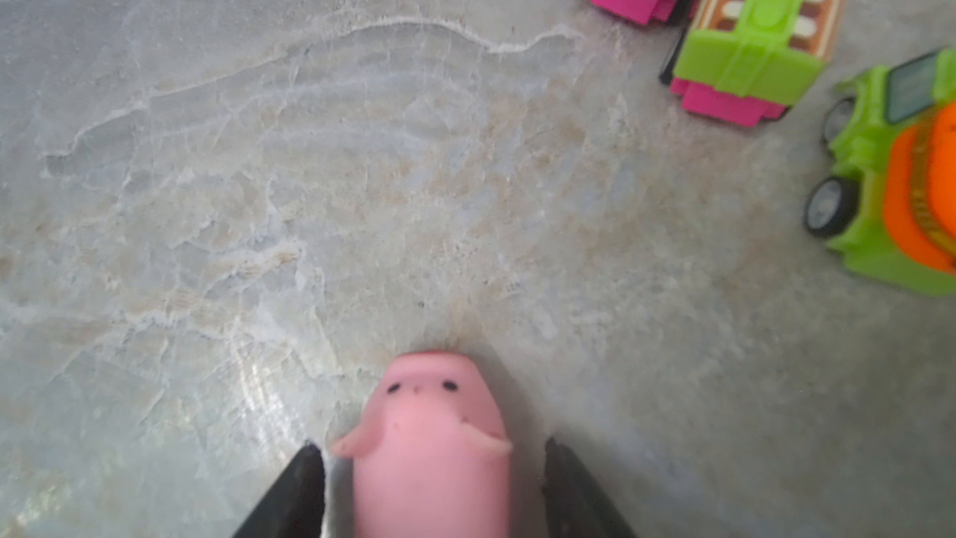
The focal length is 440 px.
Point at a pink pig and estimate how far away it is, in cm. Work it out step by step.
Location: (430, 448)
Edges: (354, 482), (507, 482)
Span in pixels = 507 - 354 = 153 px
Physical span ≈ 2.9 cm
Depth = focal length × physical span / span in pixels = 440 × 2.9 / 153 = 8.3 cm
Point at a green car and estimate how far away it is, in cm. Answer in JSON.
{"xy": [885, 102], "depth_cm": 9.6}
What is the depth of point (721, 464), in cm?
9.5
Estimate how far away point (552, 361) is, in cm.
10.5
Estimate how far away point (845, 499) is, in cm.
9.1
